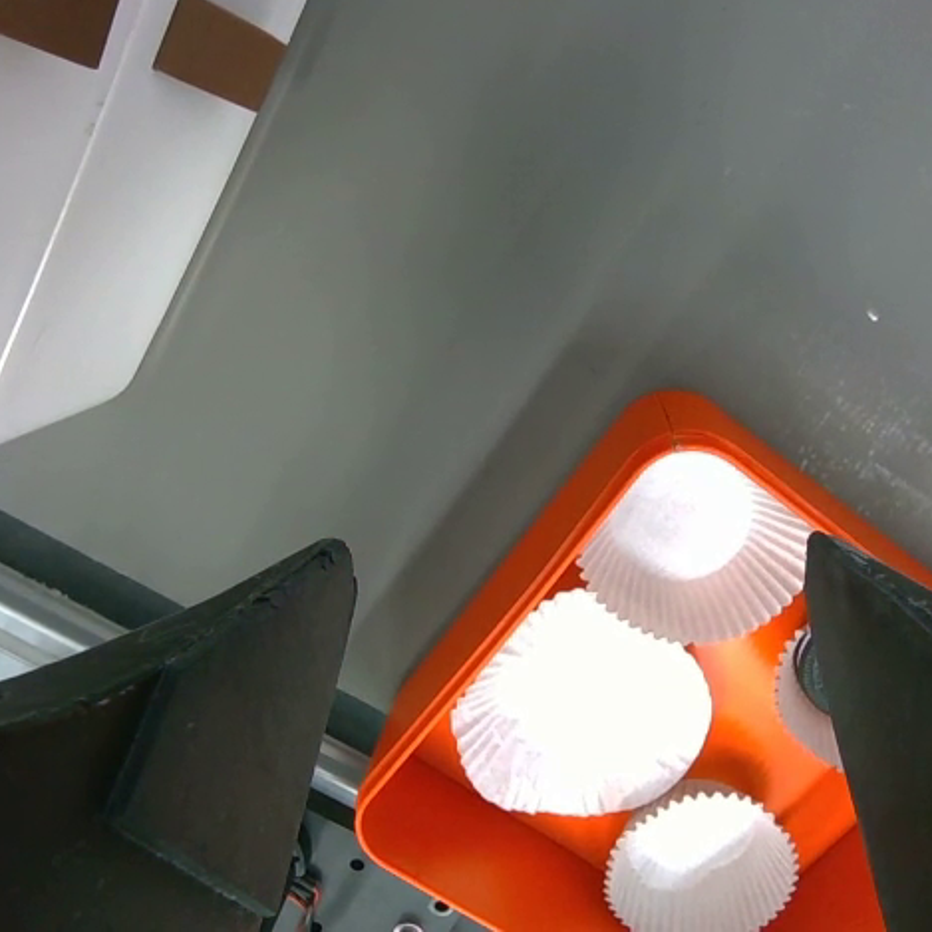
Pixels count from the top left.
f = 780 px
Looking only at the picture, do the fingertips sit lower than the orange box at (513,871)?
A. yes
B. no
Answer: B.
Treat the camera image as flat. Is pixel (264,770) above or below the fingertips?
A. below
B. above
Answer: A.
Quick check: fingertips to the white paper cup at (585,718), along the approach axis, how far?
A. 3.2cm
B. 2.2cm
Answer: A.
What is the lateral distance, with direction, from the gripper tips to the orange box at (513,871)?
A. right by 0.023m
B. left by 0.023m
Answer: B.
